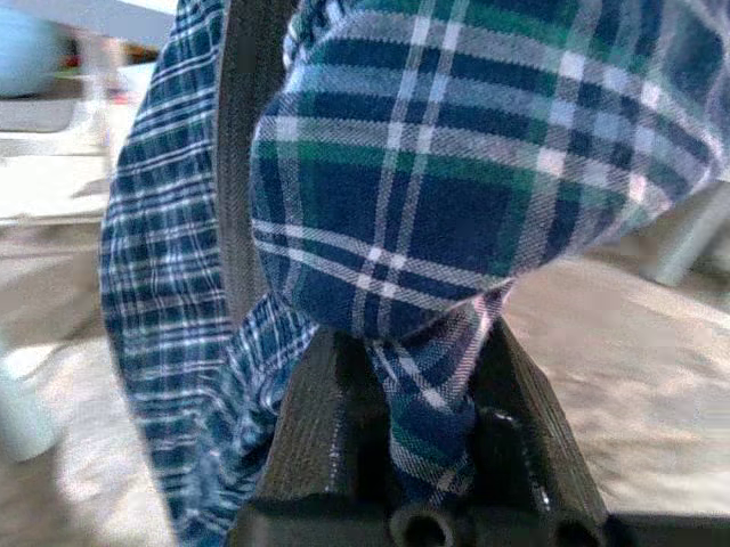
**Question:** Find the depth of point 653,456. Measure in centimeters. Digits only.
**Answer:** 97

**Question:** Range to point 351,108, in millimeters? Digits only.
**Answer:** 60

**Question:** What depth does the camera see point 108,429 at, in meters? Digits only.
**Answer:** 0.82

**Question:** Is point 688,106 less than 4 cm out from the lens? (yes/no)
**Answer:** no

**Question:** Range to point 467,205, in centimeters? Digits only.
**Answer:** 6

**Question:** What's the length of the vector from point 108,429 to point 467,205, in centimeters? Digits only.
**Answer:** 95

